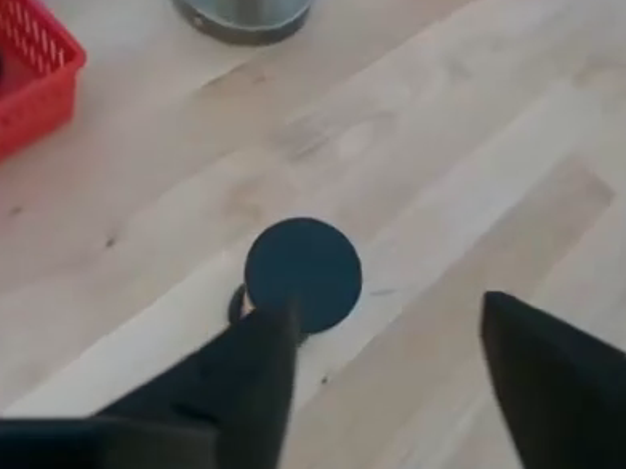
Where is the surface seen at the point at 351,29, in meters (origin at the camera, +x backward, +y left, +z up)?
(-0.370, -0.028, 0.149)

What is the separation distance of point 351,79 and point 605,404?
1.049 ft

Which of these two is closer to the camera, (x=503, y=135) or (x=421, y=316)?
(x=421, y=316)

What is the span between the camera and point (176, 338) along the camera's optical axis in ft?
0.909

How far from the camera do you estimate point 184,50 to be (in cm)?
33.5

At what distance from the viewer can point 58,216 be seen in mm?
284

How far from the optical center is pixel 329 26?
1.202ft

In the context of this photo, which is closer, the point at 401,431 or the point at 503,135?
the point at 401,431

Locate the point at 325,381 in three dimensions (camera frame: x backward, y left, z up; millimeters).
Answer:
(-286, -7, -80)

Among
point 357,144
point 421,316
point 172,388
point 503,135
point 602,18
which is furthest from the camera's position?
point 602,18

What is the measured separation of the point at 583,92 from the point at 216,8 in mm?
289

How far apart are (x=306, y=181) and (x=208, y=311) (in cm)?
9.8

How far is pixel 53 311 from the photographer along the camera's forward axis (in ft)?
0.882

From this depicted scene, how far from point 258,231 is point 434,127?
147 mm

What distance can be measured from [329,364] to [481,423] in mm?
95

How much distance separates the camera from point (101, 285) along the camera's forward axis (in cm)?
27.8

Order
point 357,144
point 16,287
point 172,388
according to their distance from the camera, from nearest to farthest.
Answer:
point 172,388 → point 16,287 → point 357,144

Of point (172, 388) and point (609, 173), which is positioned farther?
point (609, 173)

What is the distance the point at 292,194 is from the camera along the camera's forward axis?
318mm

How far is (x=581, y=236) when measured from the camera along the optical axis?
1.162ft

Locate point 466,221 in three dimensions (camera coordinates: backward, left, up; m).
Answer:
(-0.338, -0.102, 0.009)

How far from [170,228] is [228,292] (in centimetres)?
4.9

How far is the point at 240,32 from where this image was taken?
333mm
